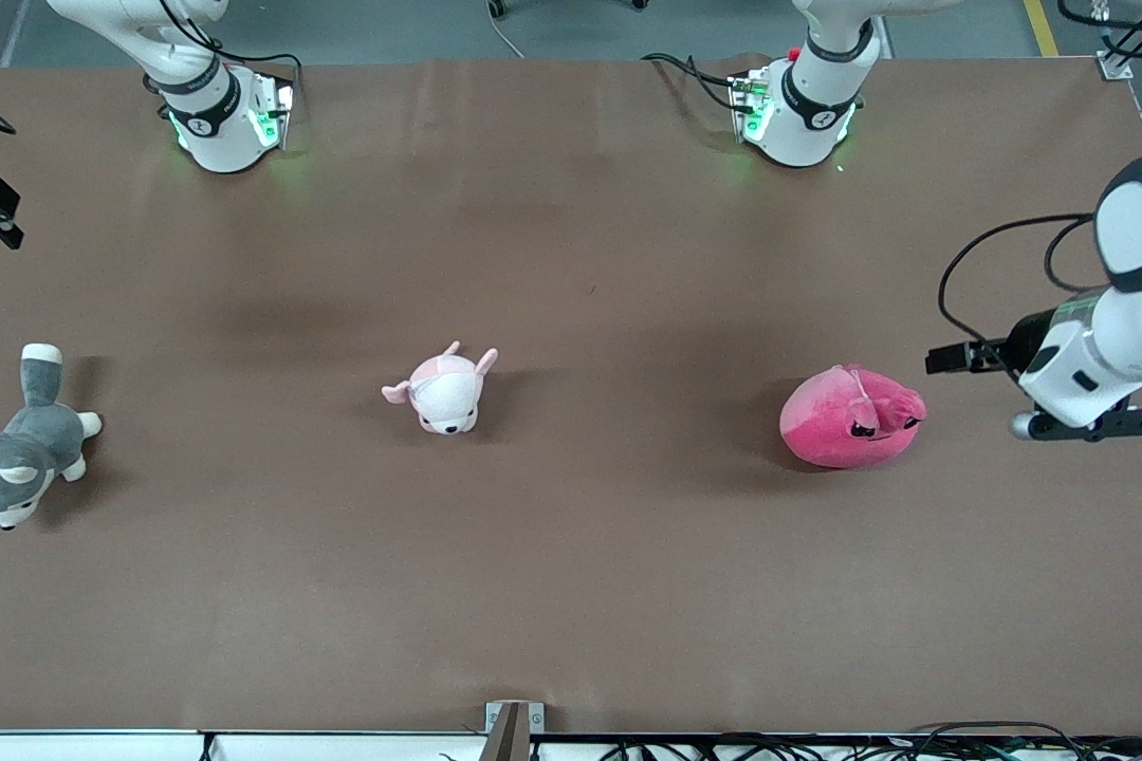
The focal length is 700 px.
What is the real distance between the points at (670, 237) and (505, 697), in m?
0.80
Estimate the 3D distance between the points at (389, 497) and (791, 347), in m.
0.70
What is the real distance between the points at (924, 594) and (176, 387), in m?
1.19
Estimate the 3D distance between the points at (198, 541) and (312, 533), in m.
0.17
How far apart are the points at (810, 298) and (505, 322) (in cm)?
51.9
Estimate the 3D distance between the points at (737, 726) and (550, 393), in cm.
54.3
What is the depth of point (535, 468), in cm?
108.6
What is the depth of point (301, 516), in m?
1.06
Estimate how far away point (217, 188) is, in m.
1.28
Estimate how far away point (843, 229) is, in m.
1.23
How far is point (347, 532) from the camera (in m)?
1.06
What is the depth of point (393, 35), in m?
2.49
